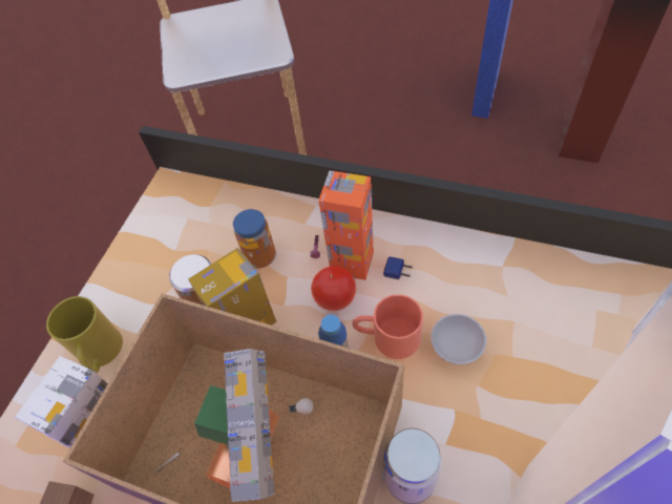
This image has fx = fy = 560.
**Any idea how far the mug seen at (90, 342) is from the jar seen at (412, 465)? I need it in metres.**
0.550 m

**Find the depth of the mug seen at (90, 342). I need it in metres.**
0.917 m

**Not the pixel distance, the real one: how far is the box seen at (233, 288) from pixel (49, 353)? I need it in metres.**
0.406 m

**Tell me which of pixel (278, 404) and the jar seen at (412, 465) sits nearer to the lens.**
the jar seen at (412, 465)

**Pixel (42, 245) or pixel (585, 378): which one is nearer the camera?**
pixel (585, 378)

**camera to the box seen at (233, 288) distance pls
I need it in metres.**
0.851 m

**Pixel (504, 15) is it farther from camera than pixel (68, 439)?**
yes

